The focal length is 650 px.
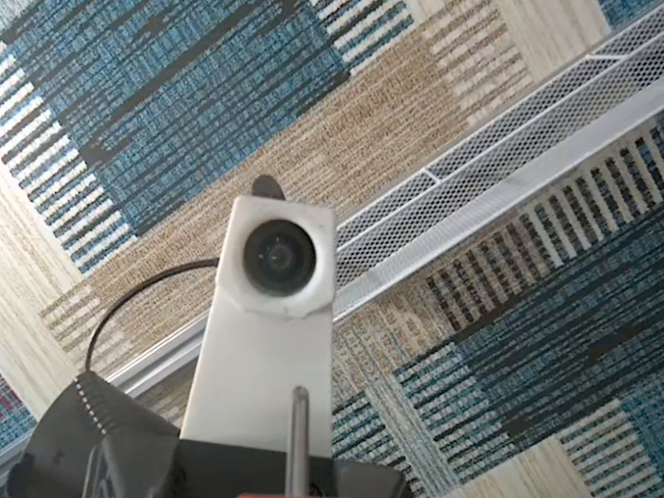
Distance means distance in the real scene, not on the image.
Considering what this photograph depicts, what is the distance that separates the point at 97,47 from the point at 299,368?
0.517 metres

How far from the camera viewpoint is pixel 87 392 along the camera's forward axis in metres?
0.268

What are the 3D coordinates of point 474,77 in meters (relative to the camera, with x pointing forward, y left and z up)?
(0.633, -0.127, 0.142)

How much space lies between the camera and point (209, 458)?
0.187m

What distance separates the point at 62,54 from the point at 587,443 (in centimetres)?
63.7

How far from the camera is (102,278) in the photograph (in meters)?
0.658

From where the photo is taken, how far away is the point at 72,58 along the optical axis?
627 millimetres

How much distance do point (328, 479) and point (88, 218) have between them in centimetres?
53.4

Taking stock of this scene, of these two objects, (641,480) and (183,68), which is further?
(641,480)

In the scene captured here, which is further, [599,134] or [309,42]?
[309,42]

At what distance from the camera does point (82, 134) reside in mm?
637

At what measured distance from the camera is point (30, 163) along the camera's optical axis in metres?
0.640

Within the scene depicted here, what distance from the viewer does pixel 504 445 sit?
68.5cm

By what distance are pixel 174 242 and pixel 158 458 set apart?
513mm

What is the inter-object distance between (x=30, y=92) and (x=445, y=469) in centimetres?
55.3

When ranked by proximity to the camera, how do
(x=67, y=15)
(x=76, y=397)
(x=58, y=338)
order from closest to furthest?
1. (x=76, y=397)
2. (x=67, y=15)
3. (x=58, y=338)

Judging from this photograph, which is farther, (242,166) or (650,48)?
(242,166)

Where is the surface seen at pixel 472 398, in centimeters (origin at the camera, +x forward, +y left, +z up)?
(67.9, -14.4, -14.8)

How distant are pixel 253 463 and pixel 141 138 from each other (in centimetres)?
50.4

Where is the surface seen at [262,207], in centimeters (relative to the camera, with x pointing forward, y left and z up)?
(20.8, 2.3, 1.1)

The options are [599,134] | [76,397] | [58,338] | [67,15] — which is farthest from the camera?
[58,338]

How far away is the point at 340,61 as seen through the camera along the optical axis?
0.630 m

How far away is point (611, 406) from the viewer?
26.70 inches
